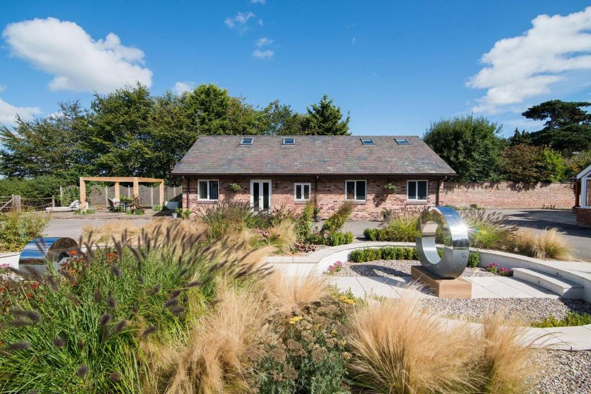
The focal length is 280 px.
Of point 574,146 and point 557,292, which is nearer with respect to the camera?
point 557,292

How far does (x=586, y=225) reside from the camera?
13773mm

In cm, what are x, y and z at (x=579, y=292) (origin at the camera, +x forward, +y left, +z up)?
(502, -507, -170)

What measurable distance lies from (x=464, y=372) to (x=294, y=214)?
7.62 metres

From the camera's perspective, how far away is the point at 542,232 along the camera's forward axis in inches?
300

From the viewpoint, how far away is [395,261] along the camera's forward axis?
750cm

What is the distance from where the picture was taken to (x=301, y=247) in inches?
300

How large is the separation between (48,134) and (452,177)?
4163cm

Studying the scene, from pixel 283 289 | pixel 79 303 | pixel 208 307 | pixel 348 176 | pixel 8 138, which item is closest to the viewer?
pixel 79 303

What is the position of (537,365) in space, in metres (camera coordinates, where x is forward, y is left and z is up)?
(2.26, -1.94, -1.35)

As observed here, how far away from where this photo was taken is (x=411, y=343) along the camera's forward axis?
215cm

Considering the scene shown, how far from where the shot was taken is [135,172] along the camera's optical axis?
1217 inches

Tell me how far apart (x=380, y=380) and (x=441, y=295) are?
11.2ft

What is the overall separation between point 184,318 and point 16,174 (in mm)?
39416

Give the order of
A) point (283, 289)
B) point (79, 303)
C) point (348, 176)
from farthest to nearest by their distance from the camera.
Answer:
point (348, 176) > point (283, 289) > point (79, 303)

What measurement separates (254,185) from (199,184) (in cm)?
316

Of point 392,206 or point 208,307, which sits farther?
point 392,206

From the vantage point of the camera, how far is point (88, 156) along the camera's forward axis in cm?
3094

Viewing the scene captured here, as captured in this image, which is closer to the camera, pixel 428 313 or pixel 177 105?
pixel 428 313

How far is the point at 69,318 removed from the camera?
202 centimetres

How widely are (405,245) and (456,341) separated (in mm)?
6080

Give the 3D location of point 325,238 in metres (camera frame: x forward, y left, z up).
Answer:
(8.46, -0.89, -1.25)

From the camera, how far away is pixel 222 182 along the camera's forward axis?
16375 mm
